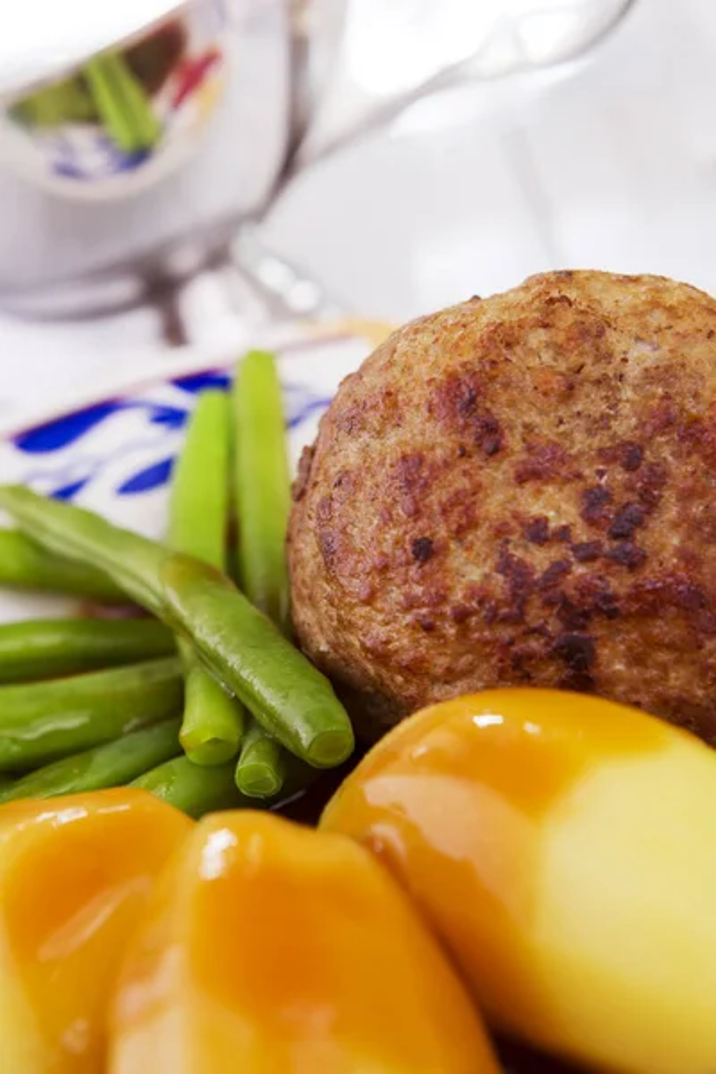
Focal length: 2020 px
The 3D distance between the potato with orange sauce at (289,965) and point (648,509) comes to 0.080 metres.
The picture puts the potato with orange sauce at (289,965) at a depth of 0.237 metres.
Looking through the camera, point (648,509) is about 0.272 metres away.
